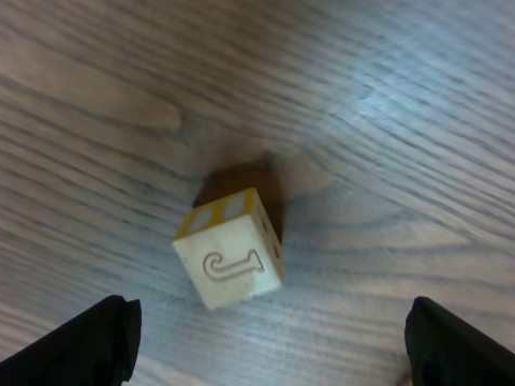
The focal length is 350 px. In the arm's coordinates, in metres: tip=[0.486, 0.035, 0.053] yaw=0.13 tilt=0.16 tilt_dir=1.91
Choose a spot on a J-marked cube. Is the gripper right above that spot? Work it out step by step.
J-marked cube: pixel (227, 246)
Going straight down, the gripper lands at: (261, 269)
Error right in the picture: about -0.011 m
Error up in the picture: about 0.008 m
Picture right, in the arm's axes = (cos(yaw), sin(yaw)) = (cos(0.13), sin(0.13)) = (0.992, 0.130)
Picture up, in the arm's axes = (-sin(yaw), cos(yaw)) = (-0.130, 0.992)
Move = error right * picture right + error up * picture up = -0.011 * (0.992, 0.130) + 0.008 * (-0.130, 0.992) = (-0.012, 0.007) m
New position = tip + move = (0.486, 0.035) + (-0.012, 0.007) = (0.474, 0.042) m
Length of the move = sqrt((-0.012)^2 + 0.007^2) = 0.014 m
Lined up (within 0.02 m)? 0.014 < 0.02, so yes
